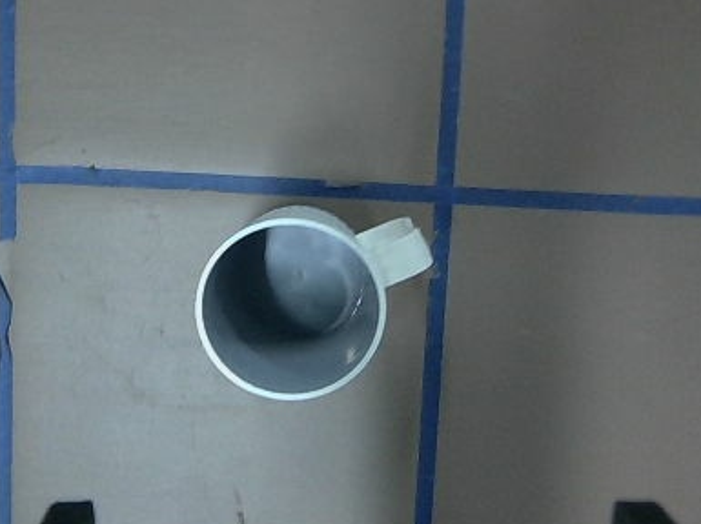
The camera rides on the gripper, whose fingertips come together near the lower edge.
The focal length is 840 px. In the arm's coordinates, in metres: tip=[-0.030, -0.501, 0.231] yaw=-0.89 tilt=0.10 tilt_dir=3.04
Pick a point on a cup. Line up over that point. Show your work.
Cup: pixel (292, 304)
Where the gripper would land: (342, 250)
Offset right in the image ≈ -0.025 m
Offset up in the image ≈ -0.027 m
Image right, in the arm's axes = (cos(yaw), sin(yaw)) = (cos(-0.89), sin(-0.89)) = (0.629, -0.777)
Image up, in the arm's axes = (-sin(yaw), cos(yaw)) = (0.777, 0.629)
Move = offset right * image right + offset up * image up = -0.025 * (0.629, -0.777) + (-0.027) * (0.777, 0.629) = (-0.037, 0.002) m
Goal = tip + move = (-0.030, -0.501) + (-0.037, 0.002) = (-0.067, -0.499) m
Length of the move = sqrt((-0.037)^2 + 0.002^2) = 0.037 m
Lined up already (within 0.02 m)? 0.037 >= 0.02, so no
